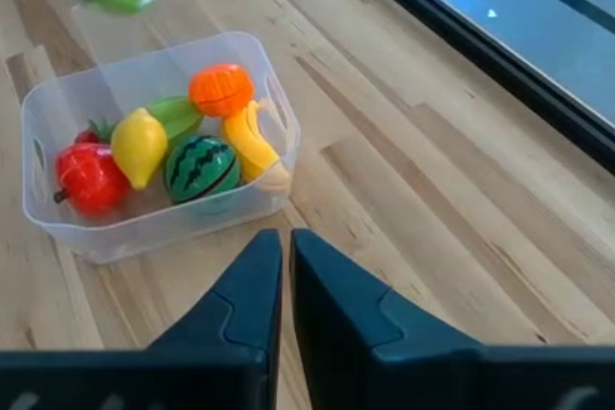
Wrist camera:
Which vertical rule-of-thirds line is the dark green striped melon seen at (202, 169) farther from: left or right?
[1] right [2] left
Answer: 1
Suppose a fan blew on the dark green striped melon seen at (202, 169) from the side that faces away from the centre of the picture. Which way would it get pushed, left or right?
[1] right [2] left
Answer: 1
